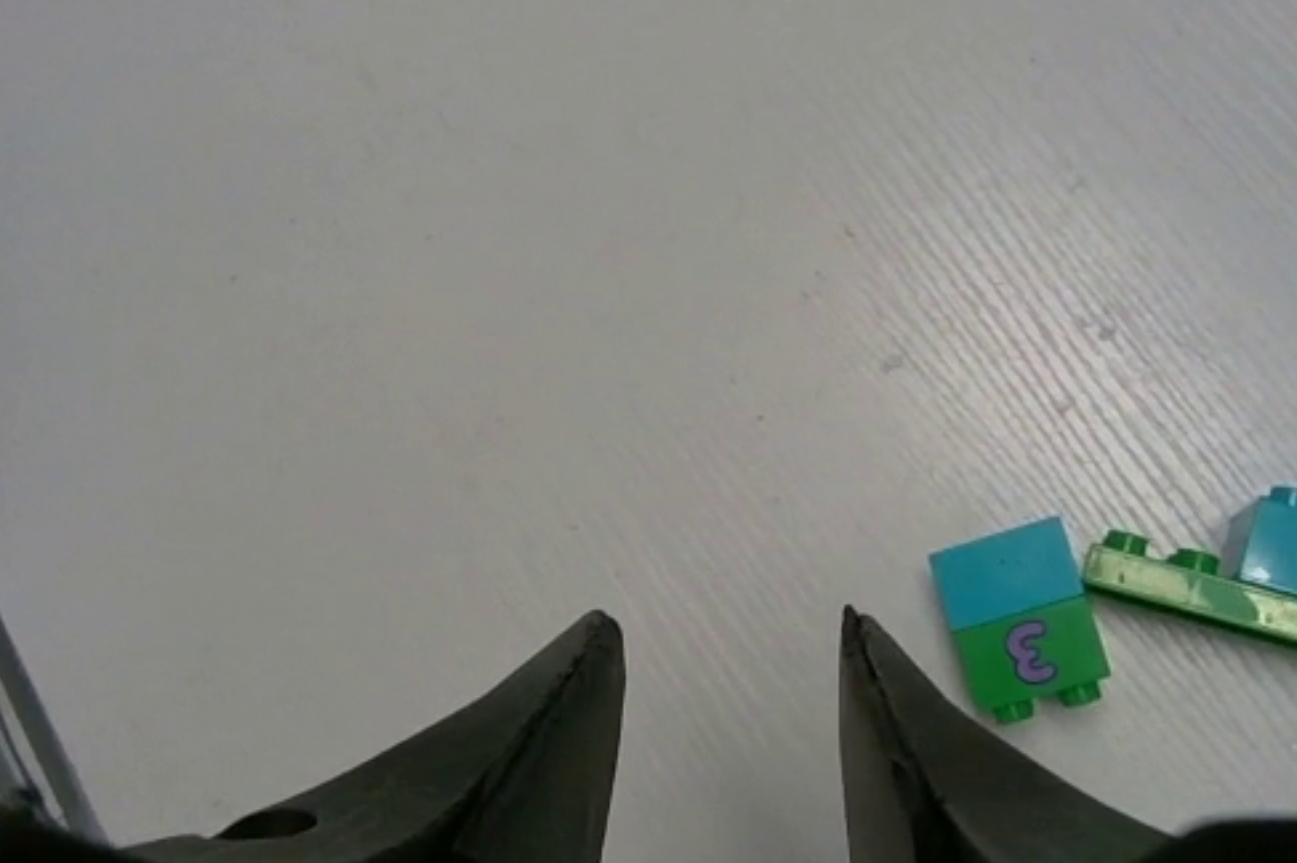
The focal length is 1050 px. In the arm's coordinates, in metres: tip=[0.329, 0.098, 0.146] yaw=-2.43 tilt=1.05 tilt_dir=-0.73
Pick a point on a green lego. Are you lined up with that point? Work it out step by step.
Green lego: at (1178, 584)
Where the gripper would land if lowered straight down: (858, 655)
Offset right in the image: about 0.077 m
Offset up in the image: about 0.016 m
Image right, in the arm's axes = (cos(yaw), sin(yaw)) = (cos(-2.43), sin(-2.43)) = (-0.757, -0.653)
Image up, in the arm's axes = (-sin(yaw), cos(yaw)) = (0.653, -0.757)
Move = offset right * image right + offset up * image up = 0.077 * (-0.757, -0.653) + 0.016 * (0.653, -0.757) = (-0.048, -0.062) m
Target = tip + move = (0.329, 0.098) + (-0.048, -0.062) = (0.281, 0.036) m
Distance to move = sqrt((-0.048)^2 + (-0.062)^2) = 0.078 m
Lined up (within 0.02 m)? 0.078 >= 0.02, so no
